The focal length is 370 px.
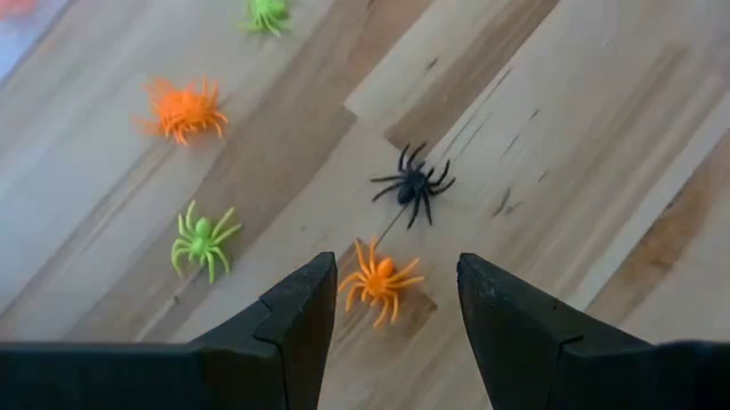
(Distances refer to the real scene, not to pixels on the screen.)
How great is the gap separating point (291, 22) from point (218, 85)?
0.148ft

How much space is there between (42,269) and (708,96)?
0.300m

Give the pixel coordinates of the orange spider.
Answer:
[380,280]

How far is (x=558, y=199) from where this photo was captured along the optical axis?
154mm

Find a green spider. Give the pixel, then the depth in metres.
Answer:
[202, 240], 0.160 metres

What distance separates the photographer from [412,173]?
0.519 feet

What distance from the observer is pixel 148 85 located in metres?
0.172

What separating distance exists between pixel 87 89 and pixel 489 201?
193mm

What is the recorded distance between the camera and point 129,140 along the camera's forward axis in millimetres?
169

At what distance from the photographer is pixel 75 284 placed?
161 millimetres

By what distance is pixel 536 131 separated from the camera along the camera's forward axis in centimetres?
15.9

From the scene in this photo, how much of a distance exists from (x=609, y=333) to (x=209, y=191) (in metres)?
0.153

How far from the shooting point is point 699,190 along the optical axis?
0.497ft

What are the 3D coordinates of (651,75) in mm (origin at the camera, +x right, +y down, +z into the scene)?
(124, -58, 159)

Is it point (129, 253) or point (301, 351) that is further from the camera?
point (129, 253)

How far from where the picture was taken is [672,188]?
0.152 meters

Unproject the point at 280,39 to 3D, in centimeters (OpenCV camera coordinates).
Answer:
(-4.1, -7.9, 17.1)

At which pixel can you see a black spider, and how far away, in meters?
(413, 187), 0.157 meters

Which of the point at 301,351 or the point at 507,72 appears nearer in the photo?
the point at 301,351

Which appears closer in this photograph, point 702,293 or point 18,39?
point 702,293
